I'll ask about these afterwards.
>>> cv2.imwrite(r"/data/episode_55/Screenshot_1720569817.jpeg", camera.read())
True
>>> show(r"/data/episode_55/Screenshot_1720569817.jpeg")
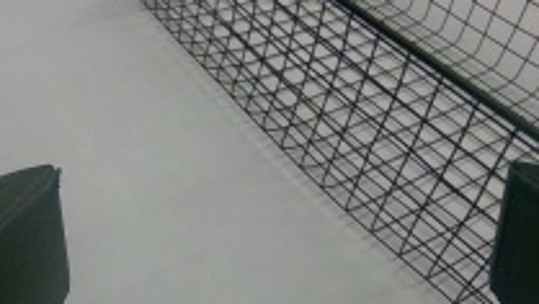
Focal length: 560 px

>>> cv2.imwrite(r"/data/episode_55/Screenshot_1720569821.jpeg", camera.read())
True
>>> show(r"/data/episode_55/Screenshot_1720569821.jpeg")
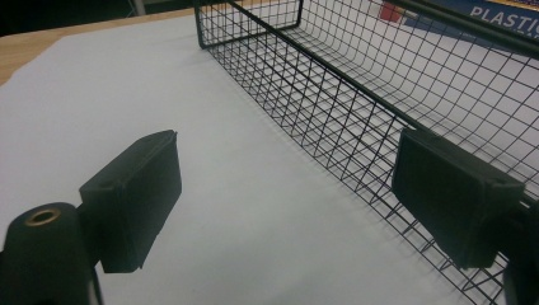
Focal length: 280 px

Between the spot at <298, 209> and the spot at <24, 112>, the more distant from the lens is the spot at <24, 112>.
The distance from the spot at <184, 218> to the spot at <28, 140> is 15cm.
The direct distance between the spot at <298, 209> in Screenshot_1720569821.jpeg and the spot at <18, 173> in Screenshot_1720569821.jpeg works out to 19cm.
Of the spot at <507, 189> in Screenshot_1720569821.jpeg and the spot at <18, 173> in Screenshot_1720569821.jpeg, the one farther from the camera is the spot at <18, 173> in Screenshot_1720569821.jpeg.
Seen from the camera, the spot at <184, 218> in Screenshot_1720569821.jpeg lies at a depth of 17cm.
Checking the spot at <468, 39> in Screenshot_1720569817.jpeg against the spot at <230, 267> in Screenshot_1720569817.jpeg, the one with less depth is the spot at <230, 267> in Screenshot_1720569817.jpeg.
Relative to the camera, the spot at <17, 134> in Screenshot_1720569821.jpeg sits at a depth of 21cm.
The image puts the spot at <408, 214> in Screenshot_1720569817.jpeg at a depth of 22cm.
